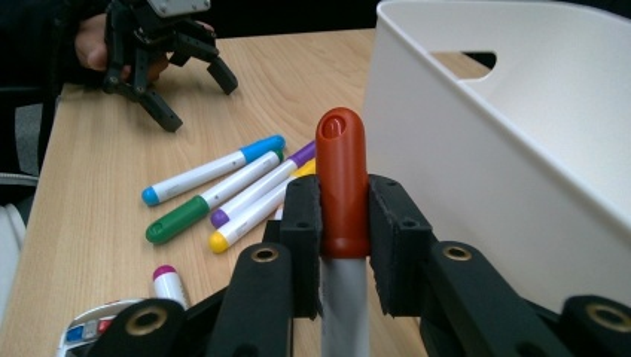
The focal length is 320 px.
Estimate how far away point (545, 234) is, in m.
0.103
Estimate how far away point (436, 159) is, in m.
0.156
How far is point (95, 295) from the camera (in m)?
0.203
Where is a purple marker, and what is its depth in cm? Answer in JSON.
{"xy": [235, 206], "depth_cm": 24.7}
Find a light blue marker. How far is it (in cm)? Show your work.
Pixel: (176, 185)
Edges: (143, 199), (284, 140)
Apparent span = √((284 - 143)² + (199 - 140)²) = 153 px
Actual span ≈ 13.3 cm
Distance = focal length × actual span / apparent span = 320 × 13.3 / 153 = 27.8 cm
